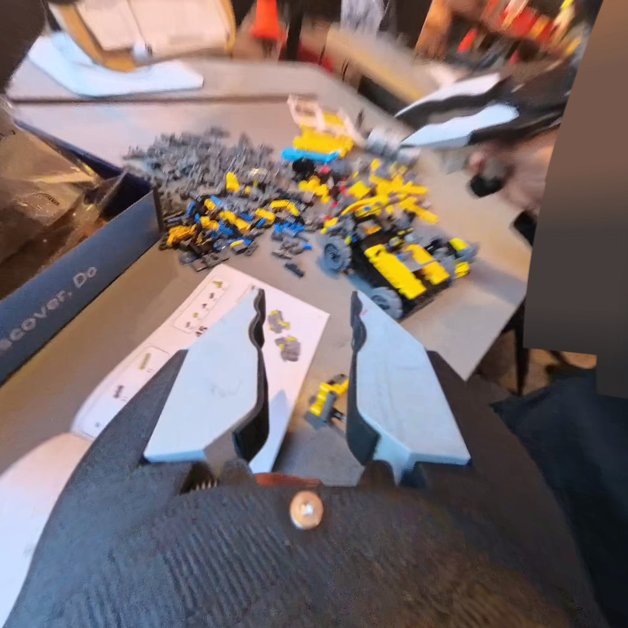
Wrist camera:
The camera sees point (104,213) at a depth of 277 millimeters.
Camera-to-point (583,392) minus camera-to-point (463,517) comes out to 176 millimeters.
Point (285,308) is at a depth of 277 millimeters.
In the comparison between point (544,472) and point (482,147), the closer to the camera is point (544,472).
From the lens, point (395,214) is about 439 millimeters away.
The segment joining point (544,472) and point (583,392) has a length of 72 millimeters.
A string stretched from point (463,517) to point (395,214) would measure 447 millimeters.
